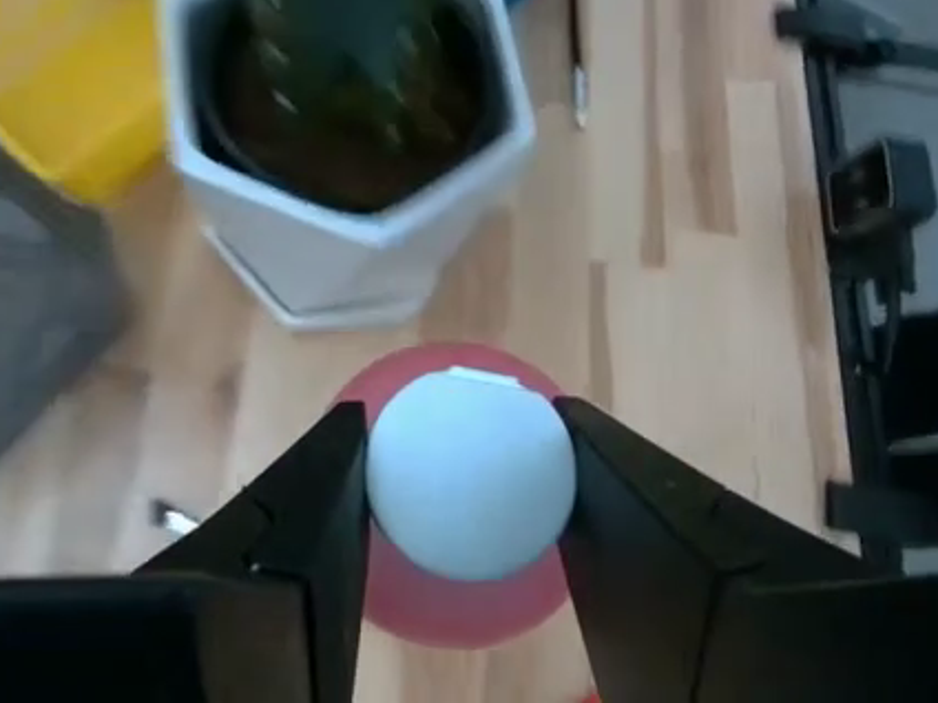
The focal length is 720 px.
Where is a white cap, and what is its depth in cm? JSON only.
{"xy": [472, 478], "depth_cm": 9.2}
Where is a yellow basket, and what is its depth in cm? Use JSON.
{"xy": [34, 51], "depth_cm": 39.6}
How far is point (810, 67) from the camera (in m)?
0.459
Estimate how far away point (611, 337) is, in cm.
38.5
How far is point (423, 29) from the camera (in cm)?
20.8
